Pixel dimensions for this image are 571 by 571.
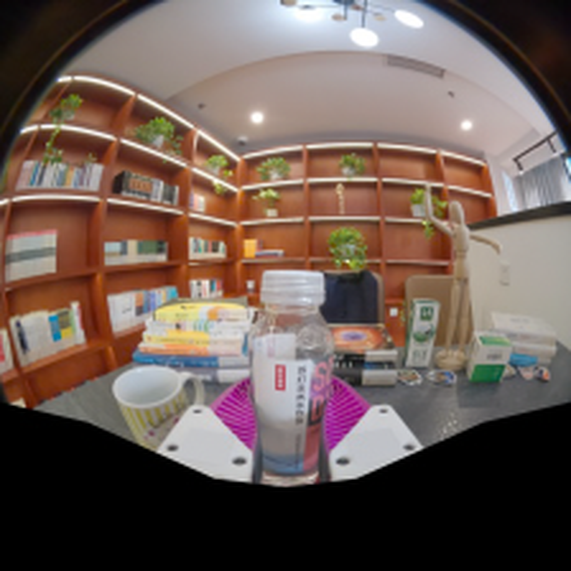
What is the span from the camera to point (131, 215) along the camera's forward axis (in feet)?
4.431

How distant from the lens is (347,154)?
220.7 centimetres

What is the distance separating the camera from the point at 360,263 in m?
2.030

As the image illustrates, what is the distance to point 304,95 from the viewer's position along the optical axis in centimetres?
145.9

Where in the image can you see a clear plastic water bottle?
[291,370]

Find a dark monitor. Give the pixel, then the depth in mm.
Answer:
[353,299], 927 mm

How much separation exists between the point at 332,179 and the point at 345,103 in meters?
0.895

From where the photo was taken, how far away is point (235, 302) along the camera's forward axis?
0.481 meters

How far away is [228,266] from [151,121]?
1.964 meters

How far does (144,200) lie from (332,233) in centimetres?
172.8

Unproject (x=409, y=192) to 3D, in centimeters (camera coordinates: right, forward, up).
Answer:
(136.7, 206.1, 102.7)

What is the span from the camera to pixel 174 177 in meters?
1.670

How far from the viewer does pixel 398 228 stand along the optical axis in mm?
2159

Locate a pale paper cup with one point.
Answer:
[151,401]

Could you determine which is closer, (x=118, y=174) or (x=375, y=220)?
(x=118, y=174)

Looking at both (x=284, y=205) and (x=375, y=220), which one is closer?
(x=375, y=220)

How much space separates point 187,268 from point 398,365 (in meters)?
1.766

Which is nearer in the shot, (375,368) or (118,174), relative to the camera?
(375,368)

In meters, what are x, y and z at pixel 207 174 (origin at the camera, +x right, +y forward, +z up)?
(-0.770, 1.881, 1.067)

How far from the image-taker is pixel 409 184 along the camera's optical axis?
79.24 inches
